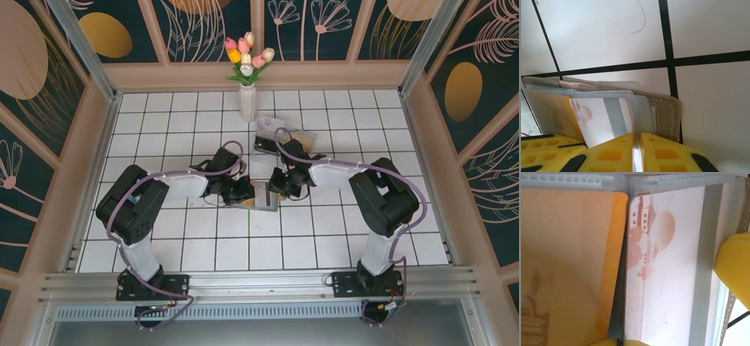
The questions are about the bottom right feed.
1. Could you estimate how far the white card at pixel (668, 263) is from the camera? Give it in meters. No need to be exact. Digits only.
0.10
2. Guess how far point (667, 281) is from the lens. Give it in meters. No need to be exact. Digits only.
0.10
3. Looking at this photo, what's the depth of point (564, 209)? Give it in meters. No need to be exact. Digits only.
0.06
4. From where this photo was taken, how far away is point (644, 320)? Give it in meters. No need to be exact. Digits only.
0.10
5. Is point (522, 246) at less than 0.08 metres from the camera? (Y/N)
Y
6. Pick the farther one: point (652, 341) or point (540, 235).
point (652, 341)
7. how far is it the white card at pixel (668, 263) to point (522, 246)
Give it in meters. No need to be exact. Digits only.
0.05
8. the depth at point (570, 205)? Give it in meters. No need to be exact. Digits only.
0.06
